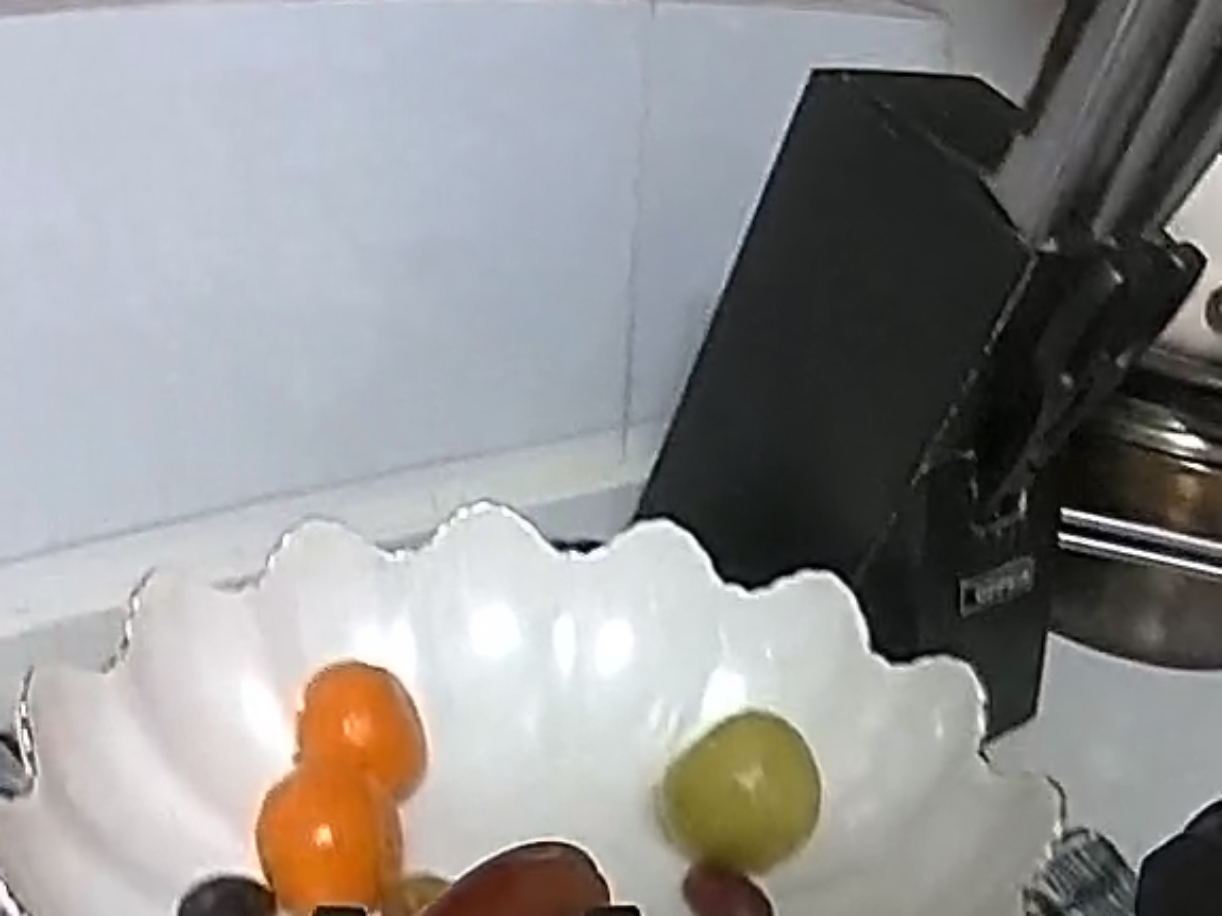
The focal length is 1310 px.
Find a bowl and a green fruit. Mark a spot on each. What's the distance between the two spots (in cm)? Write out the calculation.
Bowl: at (551, 668), depth ≈ 45.0 cm
Green fruit: at (740, 793), depth ≈ 37.1 cm
Difference in the image plane ≈ 6.0 cm
Depth difference = 45.0 - 37.1 = 7.9 cm
Straight-line distance = √(difference in the image plane² + depth difference²) = √(6.0² + 7.9²) = 9.9 cm
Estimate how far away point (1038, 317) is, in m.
0.354
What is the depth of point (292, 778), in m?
0.359
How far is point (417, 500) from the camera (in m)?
0.516
